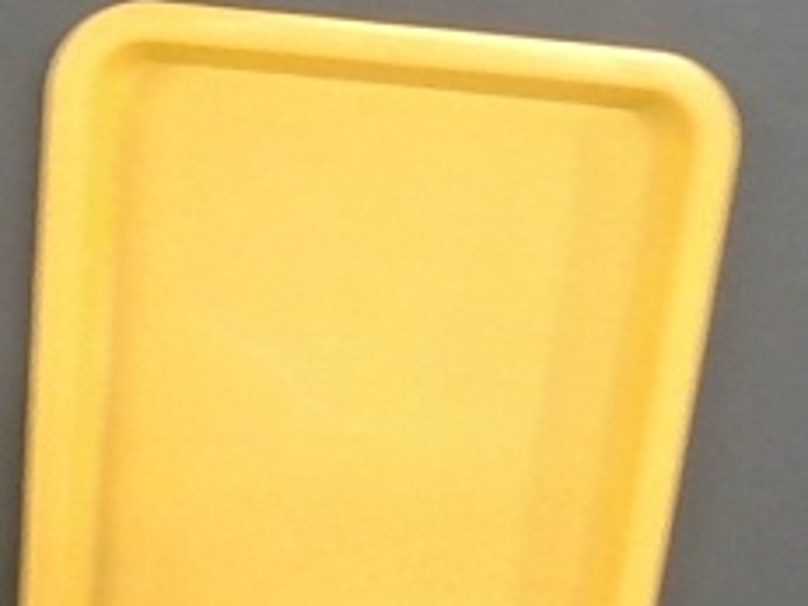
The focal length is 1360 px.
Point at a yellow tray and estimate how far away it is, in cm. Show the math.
Position in the image: (376, 278)
Endpoints: (33, 385), (684, 442)
Size in pixels = √((684 − 33)² + (442 − 385)²) = 653 px
Physical size ≈ 26.6 cm
Depth = focal length × physical size ÷ size in pixels = 1360 × 26.6 ÷ 653 = 55.4 cm
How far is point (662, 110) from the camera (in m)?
0.529
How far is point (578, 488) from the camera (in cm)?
58.4
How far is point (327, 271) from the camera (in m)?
0.561
